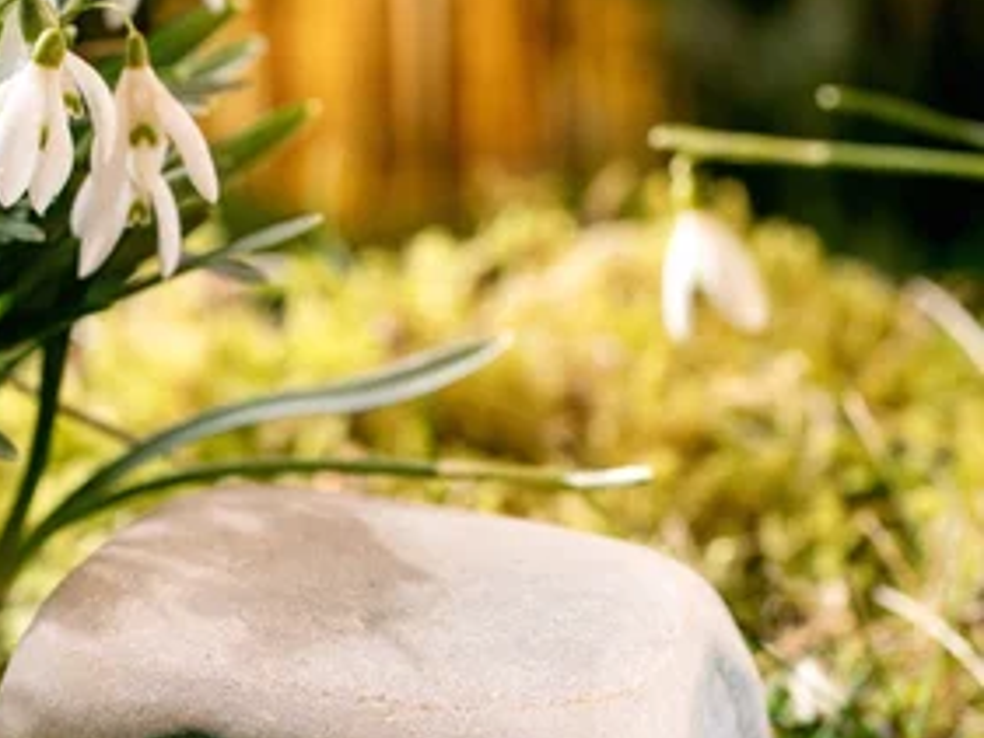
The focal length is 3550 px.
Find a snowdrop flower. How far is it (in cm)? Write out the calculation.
Position in the image: (141, 169)
Edge pixels: (96, 271), (145, 43)
Apparent size = √((145 - 96)² + (271 - 43)²) = 233 px
True size ≈ 3.2 cm
Depth = focal length · true size / apparent size = 3550 · 3.2 / 233 = 48.8 cm
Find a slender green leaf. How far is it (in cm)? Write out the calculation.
Position in the image: (292, 407)
Edge pixels: (61, 501), (506, 341)
Apparent size = √((506 - 61)² + (501 - 341)²) = 473 px
True size ≈ 7.6 cm
Depth = focal length · true size / apparent size = 3550 · 7.6 / 473 = 57.0 cm
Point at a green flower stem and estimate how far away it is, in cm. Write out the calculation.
Position in the image: (330, 470)
Edge pixels: (36, 526), (639, 463)
Apparent size = √((639 - 36)² + (526 - 463)²) = 606 px
True size ≈ 9.5 cm
Depth = focal length · true size / apparent size = 3550 · 9.5 / 606 = 55.7 cm
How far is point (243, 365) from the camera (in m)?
0.754
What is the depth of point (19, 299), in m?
0.546
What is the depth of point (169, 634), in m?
0.500
